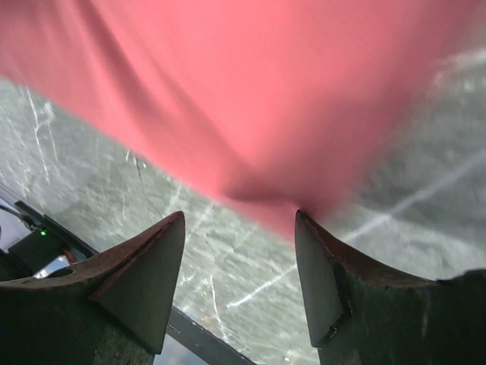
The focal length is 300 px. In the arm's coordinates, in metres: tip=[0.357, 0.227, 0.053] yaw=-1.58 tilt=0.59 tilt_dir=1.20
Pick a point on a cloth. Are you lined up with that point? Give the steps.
Cloth: at (269, 103)
Going straight down, the gripper lands at: (268, 184)
Error right in the picture: about 0.000 m
Error up in the picture: about 0.050 m
Picture right, in the arm's axes = (cos(yaw), sin(yaw)) = (cos(-1.58), sin(-1.58)) = (-0.009, -1.000)
Picture up, in the arm's axes = (-sin(yaw), cos(yaw)) = (1.000, -0.009)
Move = error right * picture right + error up * picture up = 0.000 * (-0.009, -1.000) + 0.050 * (1.000, -0.009) = (0.050, 0.000) m
Goal = tip + move = (0.357, 0.227) + (0.050, 0.000) = (0.407, 0.227) m
Distance to move = sqrt(0.050^2 + 0.000^2) = 0.050 m
Lined up (within 0.02 m)? 0.050 >= 0.02, so no
